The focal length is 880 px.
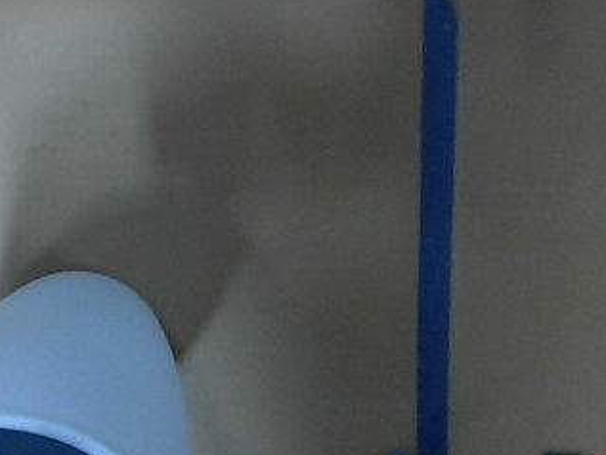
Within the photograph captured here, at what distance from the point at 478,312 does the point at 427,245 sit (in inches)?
1.09

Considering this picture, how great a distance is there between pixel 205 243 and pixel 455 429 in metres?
0.102

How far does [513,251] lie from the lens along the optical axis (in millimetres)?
277

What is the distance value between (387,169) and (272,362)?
0.235ft

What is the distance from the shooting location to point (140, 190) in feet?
0.856

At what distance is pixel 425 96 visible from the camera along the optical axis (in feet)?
0.845

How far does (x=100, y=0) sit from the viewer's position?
24.0cm

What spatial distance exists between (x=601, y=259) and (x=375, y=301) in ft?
0.225

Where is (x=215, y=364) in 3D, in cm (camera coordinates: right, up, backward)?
(-2.8, -4.3, -28.3)

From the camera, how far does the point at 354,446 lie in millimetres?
297

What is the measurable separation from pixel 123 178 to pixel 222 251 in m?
0.038

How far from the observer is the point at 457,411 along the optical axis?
0.968 ft

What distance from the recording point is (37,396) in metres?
0.185

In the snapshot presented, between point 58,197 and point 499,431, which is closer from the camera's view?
point 58,197

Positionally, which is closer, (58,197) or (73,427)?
(73,427)

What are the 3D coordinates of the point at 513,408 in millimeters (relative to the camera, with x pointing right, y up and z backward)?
(66, -57, -296)

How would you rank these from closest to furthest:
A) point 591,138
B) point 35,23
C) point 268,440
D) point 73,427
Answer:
point 73,427, point 35,23, point 591,138, point 268,440

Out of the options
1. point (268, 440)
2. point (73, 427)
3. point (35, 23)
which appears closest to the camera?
point (73, 427)

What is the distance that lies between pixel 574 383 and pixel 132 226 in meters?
0.147

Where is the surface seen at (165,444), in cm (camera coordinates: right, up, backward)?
(-3.2, -4.9, -20.5)

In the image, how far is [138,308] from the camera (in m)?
0.259

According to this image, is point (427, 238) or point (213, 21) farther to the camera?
point (427, 238)

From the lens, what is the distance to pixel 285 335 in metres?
0.281
